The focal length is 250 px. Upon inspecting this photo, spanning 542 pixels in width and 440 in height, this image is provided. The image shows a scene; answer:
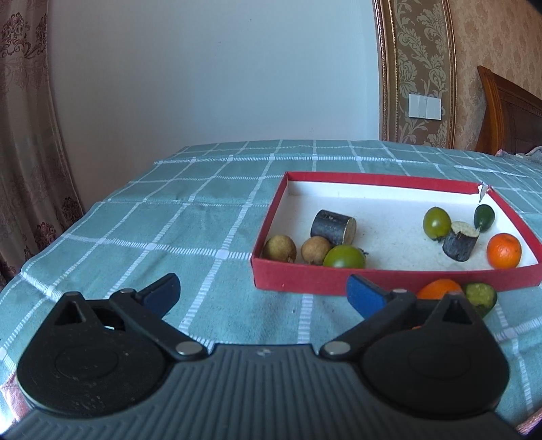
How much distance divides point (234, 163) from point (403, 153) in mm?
392

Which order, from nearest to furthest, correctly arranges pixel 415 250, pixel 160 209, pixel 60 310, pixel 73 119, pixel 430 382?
pixel 430 382, pixel 60 310, pixel 415 250, pixel 160 209, pixel 73 119

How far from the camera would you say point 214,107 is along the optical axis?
785 mm

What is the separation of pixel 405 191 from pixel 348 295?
24.3 cm

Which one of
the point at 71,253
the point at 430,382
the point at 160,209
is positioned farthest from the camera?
the point at 160,209

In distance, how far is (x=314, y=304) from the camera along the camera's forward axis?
0.18 meters

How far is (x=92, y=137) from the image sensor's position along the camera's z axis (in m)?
0.77

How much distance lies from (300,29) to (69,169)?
3.342 feet

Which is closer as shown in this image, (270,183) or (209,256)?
(209,256)

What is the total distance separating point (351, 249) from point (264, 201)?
18.1cm

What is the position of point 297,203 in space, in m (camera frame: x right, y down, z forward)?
(0.044, -0.015, 0.324)

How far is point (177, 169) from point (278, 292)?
0.41m

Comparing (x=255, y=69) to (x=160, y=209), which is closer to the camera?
(x=160, y=209)

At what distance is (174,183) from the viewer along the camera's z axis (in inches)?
17.38

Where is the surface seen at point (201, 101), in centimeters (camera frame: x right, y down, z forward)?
(-20.8, -38.1, 77.3)

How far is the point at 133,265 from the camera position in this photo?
0.24 m

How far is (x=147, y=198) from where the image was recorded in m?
0.39

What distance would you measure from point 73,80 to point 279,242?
1012 millimetres

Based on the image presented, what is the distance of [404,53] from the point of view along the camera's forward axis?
0.66 meters

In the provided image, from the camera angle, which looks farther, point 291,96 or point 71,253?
point 291,96

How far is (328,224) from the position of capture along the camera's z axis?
222 millimetres

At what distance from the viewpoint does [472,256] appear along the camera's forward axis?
199 millimetres

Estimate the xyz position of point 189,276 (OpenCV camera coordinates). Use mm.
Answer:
(-70, 57, 226)
